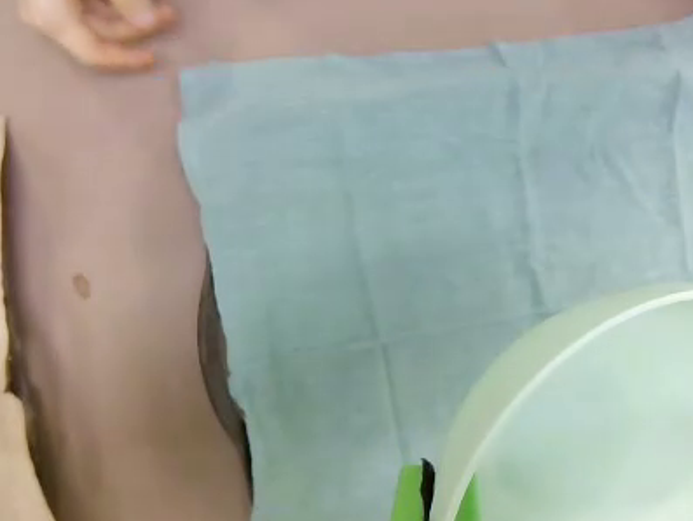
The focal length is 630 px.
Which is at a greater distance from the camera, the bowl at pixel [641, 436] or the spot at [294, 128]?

The spot at [294, 128] is further.

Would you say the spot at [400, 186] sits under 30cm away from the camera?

no

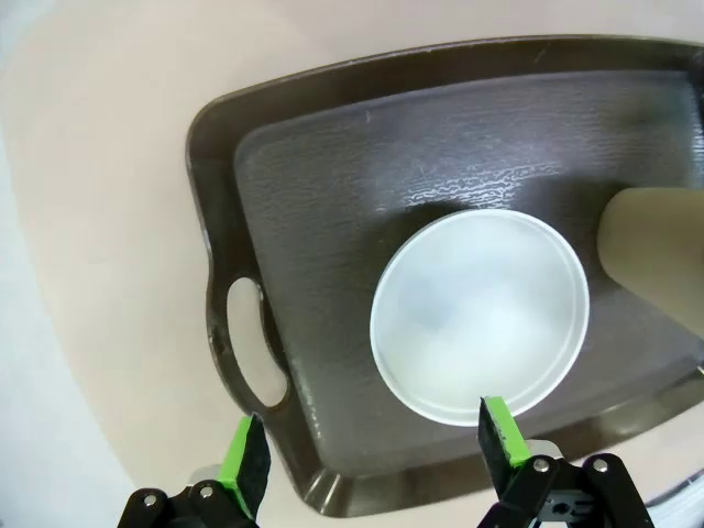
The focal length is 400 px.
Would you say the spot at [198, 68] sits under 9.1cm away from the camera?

no

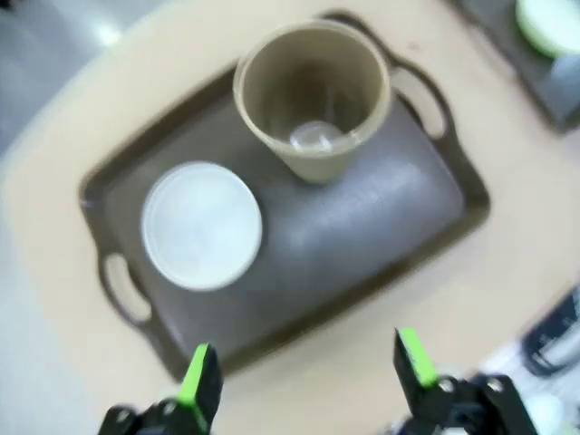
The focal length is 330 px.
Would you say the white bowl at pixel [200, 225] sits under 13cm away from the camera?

no

